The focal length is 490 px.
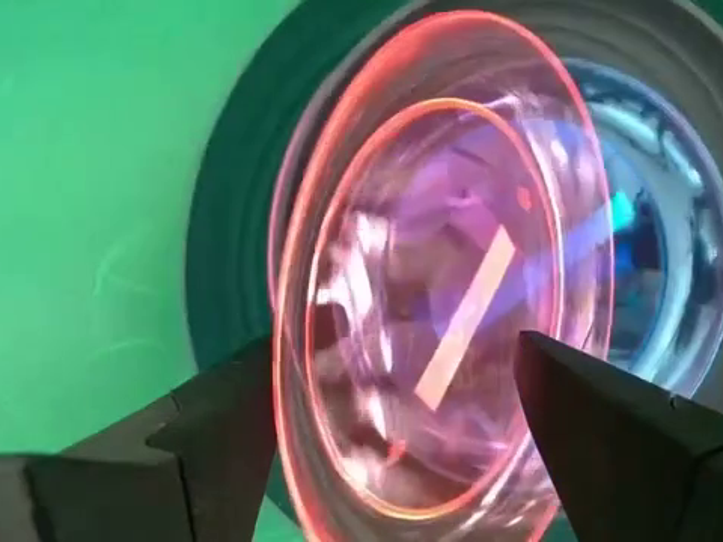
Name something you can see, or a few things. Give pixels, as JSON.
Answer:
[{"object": "clear pink plate", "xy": [434, 286]}]

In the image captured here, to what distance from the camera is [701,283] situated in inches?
7.72

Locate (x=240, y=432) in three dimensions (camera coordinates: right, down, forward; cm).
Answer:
(-2.0, 2.6, 7.8)

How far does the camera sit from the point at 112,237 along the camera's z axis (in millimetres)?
179

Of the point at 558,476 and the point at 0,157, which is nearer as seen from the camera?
the point at 558,476

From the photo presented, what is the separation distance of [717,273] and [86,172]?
0.246m

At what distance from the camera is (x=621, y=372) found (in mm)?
83

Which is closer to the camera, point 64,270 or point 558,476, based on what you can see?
point 558,476

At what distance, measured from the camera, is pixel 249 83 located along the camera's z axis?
180mm

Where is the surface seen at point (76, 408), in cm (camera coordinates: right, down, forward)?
(-10.9, 5.2, 18.2)

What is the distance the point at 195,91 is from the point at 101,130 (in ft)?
0.119

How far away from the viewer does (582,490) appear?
0.081m

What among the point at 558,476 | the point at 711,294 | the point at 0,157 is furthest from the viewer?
the point at 711,294

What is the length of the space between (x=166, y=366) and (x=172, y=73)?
0.110 metres

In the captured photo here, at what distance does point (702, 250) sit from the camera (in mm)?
195

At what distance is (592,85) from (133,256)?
180mm

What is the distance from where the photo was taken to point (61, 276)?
0.176 metres

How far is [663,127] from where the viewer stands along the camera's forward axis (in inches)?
7.27
